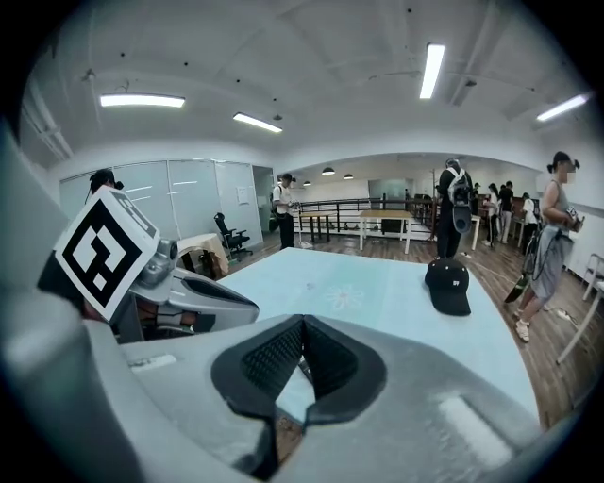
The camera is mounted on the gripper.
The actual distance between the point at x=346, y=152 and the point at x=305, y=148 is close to 1.25m.
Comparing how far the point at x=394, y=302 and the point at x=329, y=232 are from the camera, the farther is the point at x=329, y=232.
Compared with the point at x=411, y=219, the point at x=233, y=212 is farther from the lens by 1.17m.
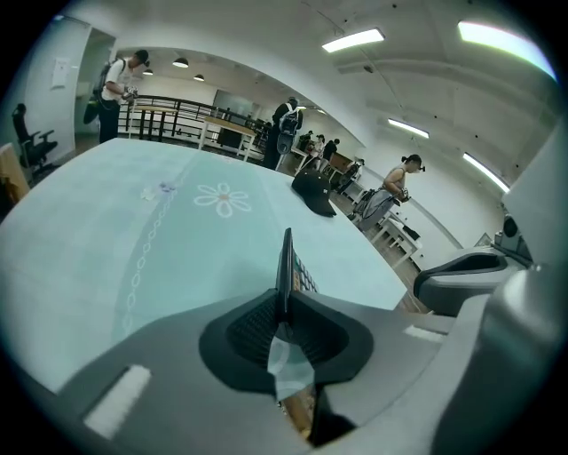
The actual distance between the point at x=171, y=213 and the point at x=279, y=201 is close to 0.32m.
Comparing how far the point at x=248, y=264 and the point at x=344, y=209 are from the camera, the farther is the point at x=344, y=209.
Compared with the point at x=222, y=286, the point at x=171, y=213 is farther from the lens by 0.05m.
